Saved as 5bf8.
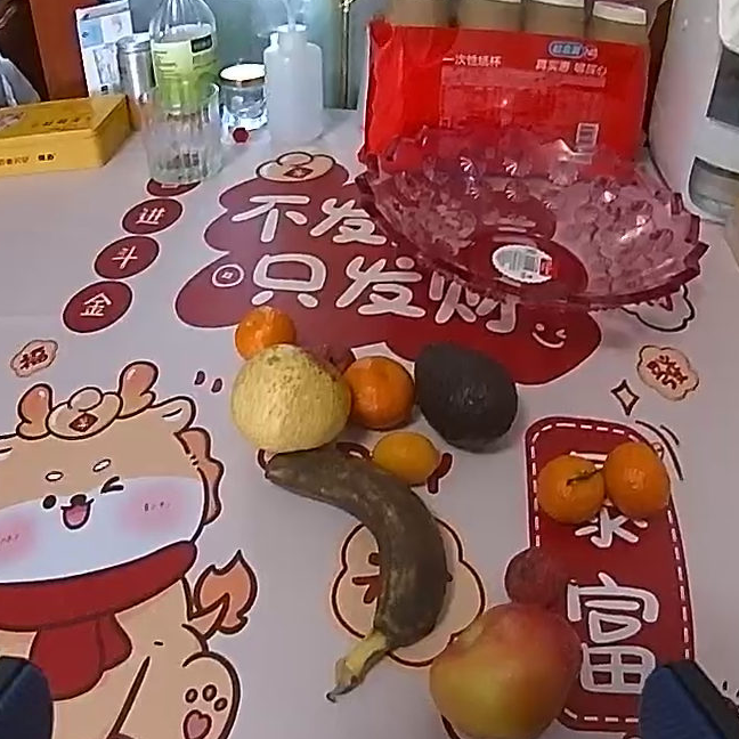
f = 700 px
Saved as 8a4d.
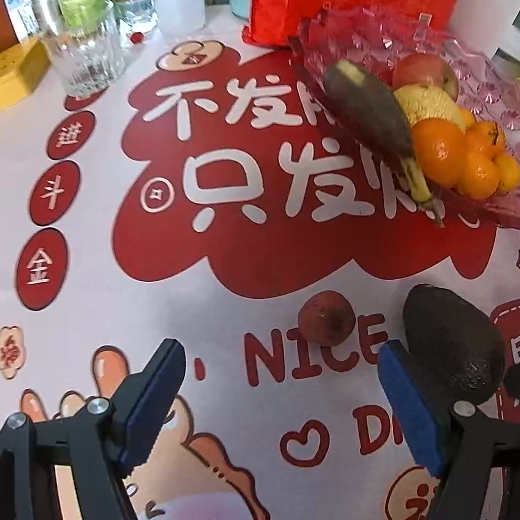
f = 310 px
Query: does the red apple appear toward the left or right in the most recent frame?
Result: right
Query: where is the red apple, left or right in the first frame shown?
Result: right
